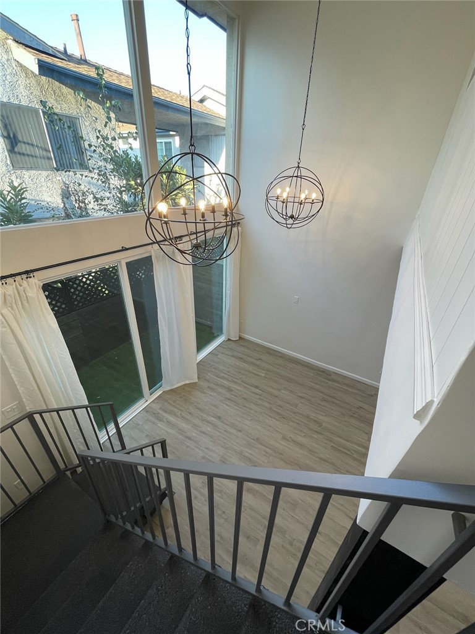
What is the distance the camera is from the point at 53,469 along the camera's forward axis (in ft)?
8.31

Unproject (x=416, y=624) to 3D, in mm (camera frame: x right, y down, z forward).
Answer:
(1392, 2387, 1949)

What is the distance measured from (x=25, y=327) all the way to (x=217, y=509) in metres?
2.52

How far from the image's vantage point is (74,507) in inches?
83.7

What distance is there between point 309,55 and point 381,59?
0.87m

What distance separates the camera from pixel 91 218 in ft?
8.32

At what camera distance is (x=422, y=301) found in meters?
1.24

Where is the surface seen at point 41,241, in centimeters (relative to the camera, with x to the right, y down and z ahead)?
(-169, -65, 216)

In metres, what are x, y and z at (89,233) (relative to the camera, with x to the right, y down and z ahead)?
(-1.48, -0.83, 2.51)

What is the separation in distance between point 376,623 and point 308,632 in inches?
15.4

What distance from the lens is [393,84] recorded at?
282cm

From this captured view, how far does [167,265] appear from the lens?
130 inches

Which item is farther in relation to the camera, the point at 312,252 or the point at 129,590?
the point at 312,252

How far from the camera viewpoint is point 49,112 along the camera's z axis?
2076mm

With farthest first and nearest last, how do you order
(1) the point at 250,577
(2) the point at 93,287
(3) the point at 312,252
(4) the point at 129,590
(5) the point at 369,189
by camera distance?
(3) the point at 312,252 → (5) the point at 369,189 → (2) the point at 93,287 → (1) the point at 250,577 → (4) the point at 129,590

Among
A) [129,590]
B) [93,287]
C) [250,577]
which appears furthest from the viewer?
[93,287]

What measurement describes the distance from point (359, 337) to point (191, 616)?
3779mm

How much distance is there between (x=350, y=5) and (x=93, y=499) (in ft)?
18.5

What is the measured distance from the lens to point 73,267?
8.04 feet

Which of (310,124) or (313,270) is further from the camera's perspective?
(313,270)

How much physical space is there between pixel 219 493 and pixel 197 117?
15.1 feet

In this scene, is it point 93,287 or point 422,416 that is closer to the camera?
point 422,416

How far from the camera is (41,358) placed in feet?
7.25
